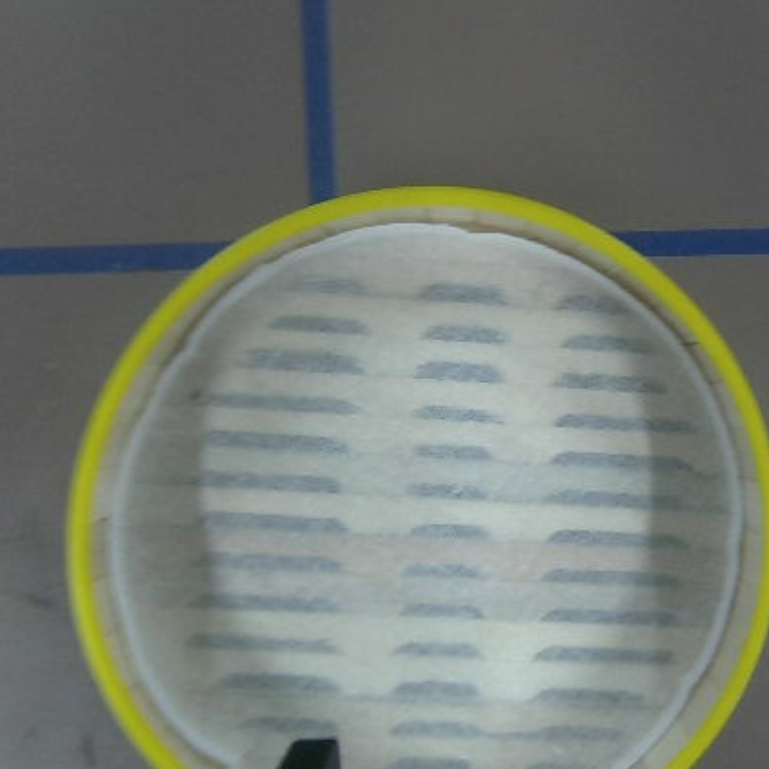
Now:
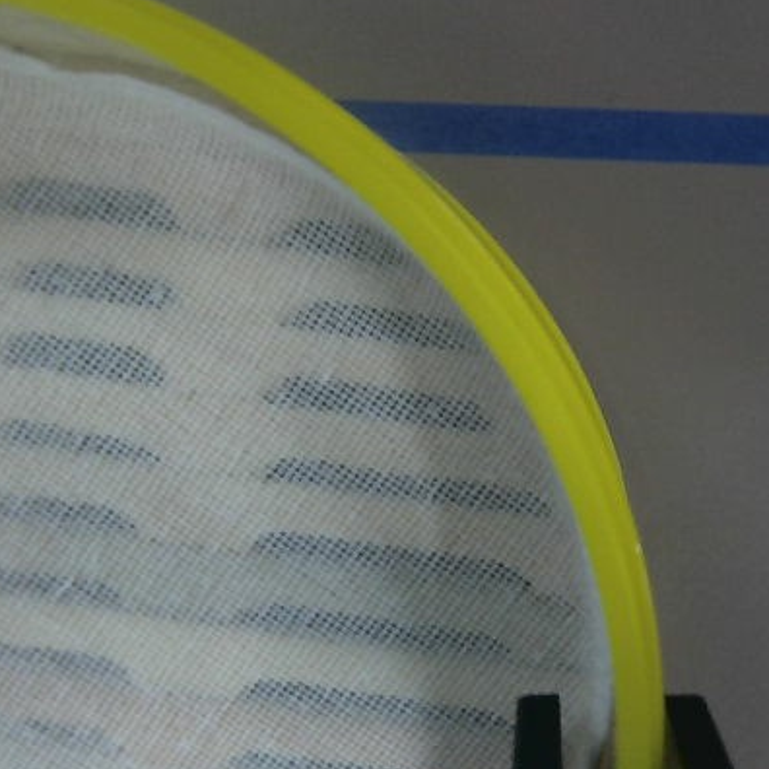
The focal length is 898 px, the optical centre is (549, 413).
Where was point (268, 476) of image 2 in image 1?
[560, 424]
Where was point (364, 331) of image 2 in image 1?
[605, 348]
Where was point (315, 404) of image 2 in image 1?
[581, 386]
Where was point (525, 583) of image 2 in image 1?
[689, 467]
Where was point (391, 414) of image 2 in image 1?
[619, 388]
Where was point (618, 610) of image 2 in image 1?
[747, 463]
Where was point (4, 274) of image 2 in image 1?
[414, 331]
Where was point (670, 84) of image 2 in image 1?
[726, 215]
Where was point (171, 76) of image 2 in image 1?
[510, 230]
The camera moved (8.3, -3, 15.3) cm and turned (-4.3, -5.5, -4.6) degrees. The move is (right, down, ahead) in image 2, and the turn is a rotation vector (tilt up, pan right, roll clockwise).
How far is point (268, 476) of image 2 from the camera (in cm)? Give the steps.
In image 1: (560, 424)
Lens distortion: small
Corrected for the turn = (560, 424) rotated by (4.3, 5.5, 4.6) degrees = (648, 361)
Shift in x = 648 - 268 = 380 px
Pixels from centre = 648 - 549 = 99 px
Depth = (focal length * move right - pixels from centre * move ahead) / shift = (898 * 8.3 - 99 * 15.3) / 380 = (7453.4 - 1514.7) / 380 = 5938.7 / 380 = 15.6 cm
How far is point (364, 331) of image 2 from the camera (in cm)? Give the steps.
In image 1: (605, 348)
Lens distortion: small
Corrected for the turn = (605, 348) rotated by (4.3, 5.5, 4.6) degrees = (701, 287)
Shift in x = 701 - 364 = 337 px
Pixels from centre = 701 - 549 = 152 px
Depth = (focal length * move right - pixels from centre * move ahead) / shift = (898 * 8.3 - 152 * 15.3) / 337 = (7453.4 - 2325.6) / 337 = 5127.8 / 337 = 15.2 cm
